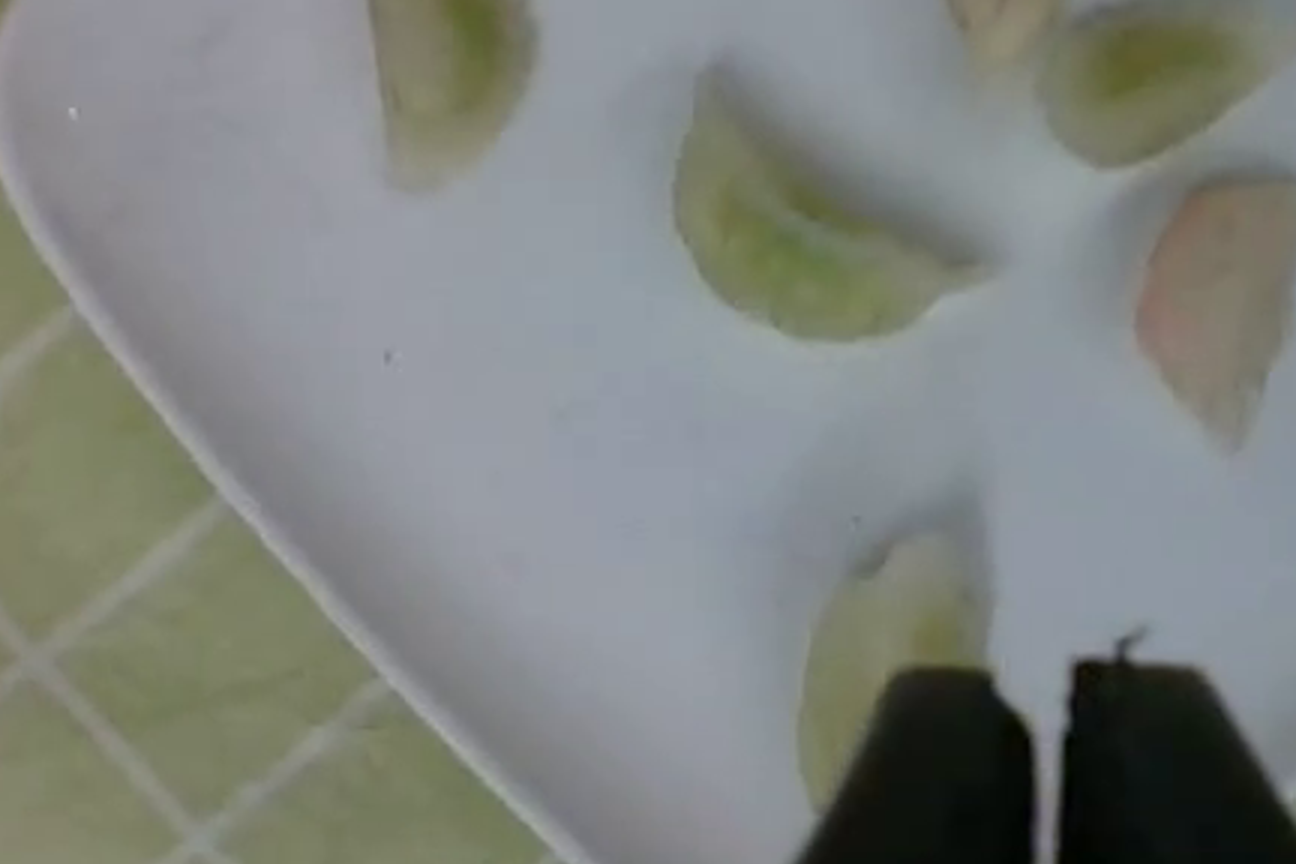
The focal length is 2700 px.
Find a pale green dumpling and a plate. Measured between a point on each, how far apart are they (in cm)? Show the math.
Pale green dumpling: at (814, 271), depth ≈ 43.8 cm
Plate: at (574, 481), depth ≈ 44.0 cm
Difference across the image ≈ 5.2 cm
Depth difference = 44.0 - 43.8 = 0.2 cm
Straight-line distance = sqrt(difference across the image^2 + depth difference^2) = sqrt(5.2^2 + 0.2^2) = 5.2 cm
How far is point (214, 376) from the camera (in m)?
0.428
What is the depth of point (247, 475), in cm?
42.2
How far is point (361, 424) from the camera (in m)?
0.437
